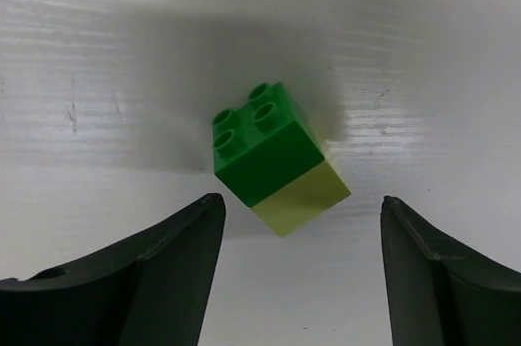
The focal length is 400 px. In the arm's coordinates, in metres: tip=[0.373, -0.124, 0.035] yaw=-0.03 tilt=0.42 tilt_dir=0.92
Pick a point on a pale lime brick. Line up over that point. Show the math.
Pale lime brick: pixel (302, 197)
Spot straight below the gripper: (295, 204)
Error right in the image ≈ 0.001 m
Error up in the image ≈ 0.010 m
Image right, in the arm's axes = (cos(yaw), sin(yaw)) = (cos(-0.03), sin(-0.03)) = (1.000, -0.030)
Image up, in the arm's axes = (-sin(yaw), cos(yaw)) = (0.030, 1.000)
Move = error right * image right + error up * image up = 0.001 * (1.000, -0.030) + 0.010 * (0.030, 1.000) = (0.001, 0.010) m
Target = tip + move = (0.373, -0.124) + (0.001, 0.010) = (0.374, -0.114) m
Distance to move = sqrt(0.001^2 + 0.010^2) = 0.010 m
Lined up before the move (within 0.02 m)? 0.010 < 0.02, so yes
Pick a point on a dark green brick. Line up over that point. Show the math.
Dark green brick: pixel (266, 142)
Spot straight below the gripper: (295, 204)
Error right in the image ≈ -0.011 m
Error up in the image ≈ 0.034 m
Image right, in the arm's axes = (cos(yaw), sin(yaw)) = (cos(-0.03), sin(-0.03)) = (1.000, -0.030)
Image up, in the arm's axes = (-sin(yaw), cos(yaw)) = (0.030, 1.000)
Move = error right * image right + error up * image up = -0.011 * (1.000, -0.030) + 0.034 * (0.030, 1.000) = (-0.010, 0.034) m
Target = tip + move = (0.373, -0.124) + (-0.010, 0.034) = (0.363, -0.090) m
Distance to move = sqrt((-0.010)^2 + 0.034^2) = 0.035 m
Lined up before the move (within 0.02 m)? 0.035 >= 0.02, so no
